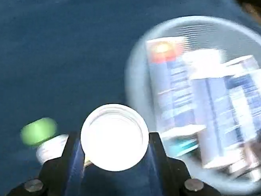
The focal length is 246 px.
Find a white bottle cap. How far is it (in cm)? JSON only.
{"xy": [114, 142], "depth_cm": 11.5}
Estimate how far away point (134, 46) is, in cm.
40.2
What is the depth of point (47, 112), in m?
0.31
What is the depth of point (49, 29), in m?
0.40
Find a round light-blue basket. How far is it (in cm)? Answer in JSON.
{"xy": [138, 52], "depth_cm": 29.3}
